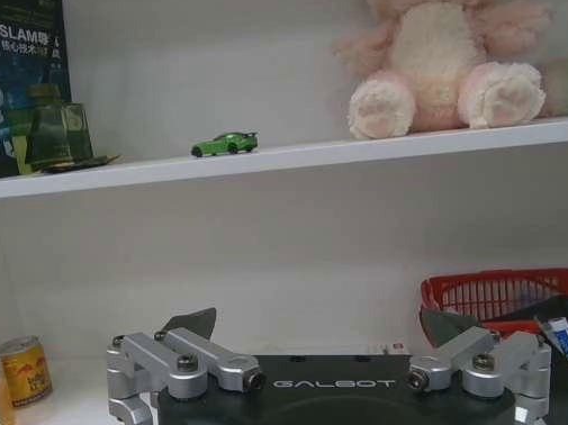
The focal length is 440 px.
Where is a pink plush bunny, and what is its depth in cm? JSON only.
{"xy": [448, 41], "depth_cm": 50.9}
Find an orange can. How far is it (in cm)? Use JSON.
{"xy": [27, 369], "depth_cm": 65.4}
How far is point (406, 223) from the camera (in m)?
0.692
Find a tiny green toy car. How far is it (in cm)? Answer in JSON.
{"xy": [225, 144], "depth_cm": 50.5}
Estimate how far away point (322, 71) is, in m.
0.660
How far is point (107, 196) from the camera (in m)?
0.736
